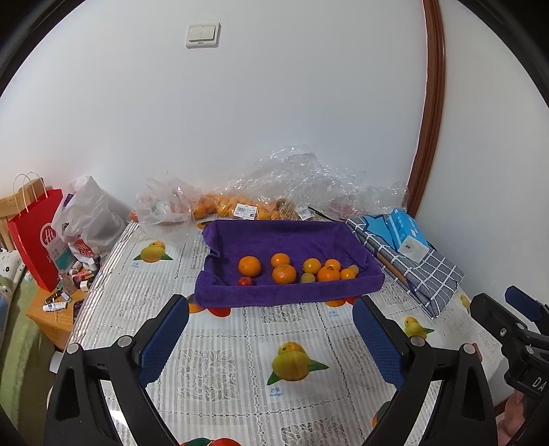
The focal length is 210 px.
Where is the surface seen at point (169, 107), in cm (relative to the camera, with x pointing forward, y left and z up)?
(45.7, 28.2, 36.3)

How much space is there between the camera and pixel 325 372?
0.24m

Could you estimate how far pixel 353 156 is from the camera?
2.035ft

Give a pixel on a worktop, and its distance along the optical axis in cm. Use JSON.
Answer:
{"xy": [219, 360], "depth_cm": 24.5}

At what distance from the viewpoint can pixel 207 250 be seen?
17.30 inches

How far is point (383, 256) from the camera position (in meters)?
0.44

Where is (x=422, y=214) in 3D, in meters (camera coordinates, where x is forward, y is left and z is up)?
(0.684, -0.606, 0.096)

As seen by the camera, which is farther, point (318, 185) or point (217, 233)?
point (318, 185)

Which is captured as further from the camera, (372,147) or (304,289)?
(372,147)

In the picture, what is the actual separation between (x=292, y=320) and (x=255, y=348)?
3.07 inches

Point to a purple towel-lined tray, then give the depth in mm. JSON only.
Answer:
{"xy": [237, 294], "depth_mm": 317}

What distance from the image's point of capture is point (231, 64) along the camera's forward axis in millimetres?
419

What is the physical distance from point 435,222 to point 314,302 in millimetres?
634

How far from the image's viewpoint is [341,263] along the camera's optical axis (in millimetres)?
441

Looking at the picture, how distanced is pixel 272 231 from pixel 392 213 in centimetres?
37.1

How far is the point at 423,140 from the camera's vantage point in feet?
1.91

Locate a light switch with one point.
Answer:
[206,34]

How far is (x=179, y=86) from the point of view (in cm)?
42.8

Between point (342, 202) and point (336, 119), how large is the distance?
26.5cm

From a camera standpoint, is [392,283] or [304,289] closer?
[304,289]
